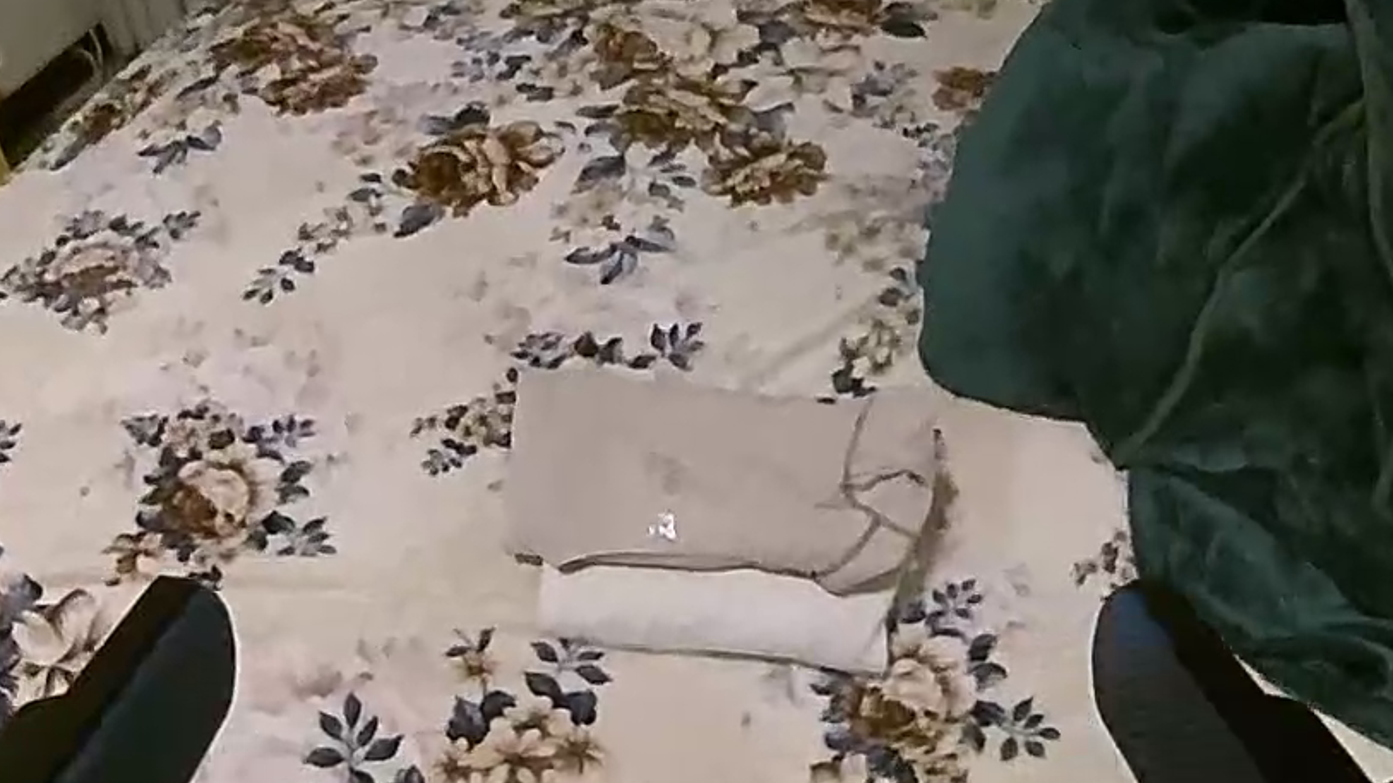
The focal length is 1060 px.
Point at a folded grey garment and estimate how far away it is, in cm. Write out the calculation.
Pixel: (718, 501)
Opposite edges: (512, 463), (937, 499)
Apparent span = √((937 - 512)² + (499 - 463)²) = 427 px
True span ≈ 28.8 cm
Distance = focal length · true span / apparent span = 1060 · 28.8 / 427 = 71.5 cm
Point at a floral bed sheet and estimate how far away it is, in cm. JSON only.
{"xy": [343, 208], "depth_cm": 101.5}
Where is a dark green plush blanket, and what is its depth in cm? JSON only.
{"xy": [1354, 292], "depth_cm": 74.9}
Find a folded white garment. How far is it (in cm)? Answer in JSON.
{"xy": [710, 621], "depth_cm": 66.4}
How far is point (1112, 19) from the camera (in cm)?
93.2
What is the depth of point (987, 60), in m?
1.198
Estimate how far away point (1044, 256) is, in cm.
83.9
